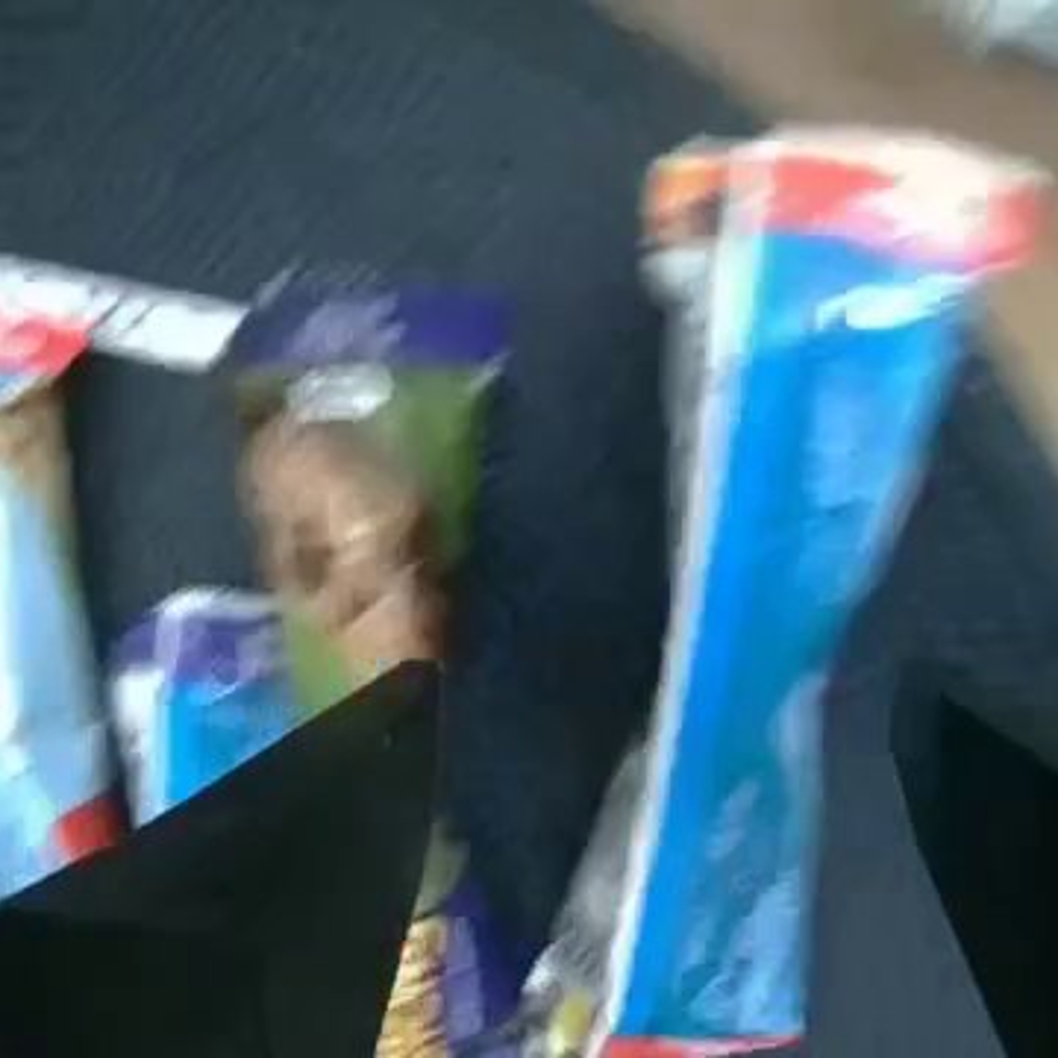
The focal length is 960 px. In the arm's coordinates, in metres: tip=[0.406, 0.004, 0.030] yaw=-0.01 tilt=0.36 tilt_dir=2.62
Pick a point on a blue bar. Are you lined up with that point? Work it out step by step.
Blue bar: pixel (786, 559)
Where the gripper would land: (680, 677)
Offset right in the image ≈ 0.012 m
Offset up in the image ≈ 0.015 m
Image right, in the arm's axes = (cos(yaw), sin(yaw)) = (cos(-0.01), sin(-0.01)) = (1.000, -0.010)
Image up, in the arm's axes = (-sin(yaw), cos(yaw)) = (0.010, 1.000)
Move = offset right × image right + offset up × image up = 0.012 × (1.000, -0.010) + 0.015 × (0.010, 1.000) = (0.012, 0.015) m
Target = tip + move = (0.406, 0.004) + (0.012, 0.015) = (0.418, 0.019) m
Length of the move = √(0.012² + 0.015²) = 0.019 m
Lined up (within 0.02 m)? 0.019 < 0.02, so yes
